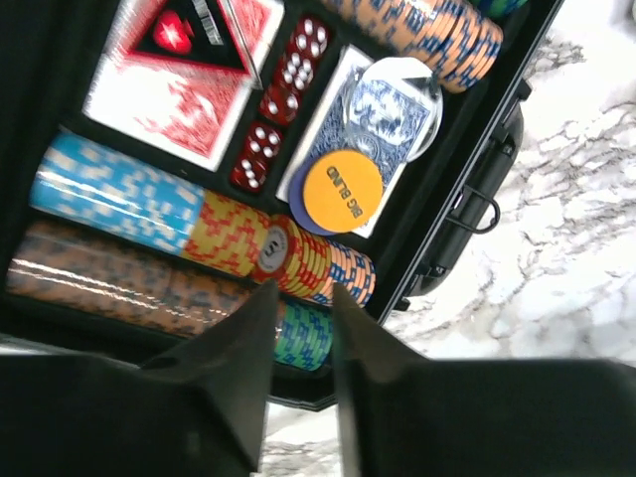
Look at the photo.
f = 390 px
### Give the depth of the blue card deck relative to the camera. If something is missing from the image, reply null.
about 21.6 centimeters

### So how far away from us is the smooth orange disc in this picture? If something is missing from the image, reply null.
about 22.1 centimeters

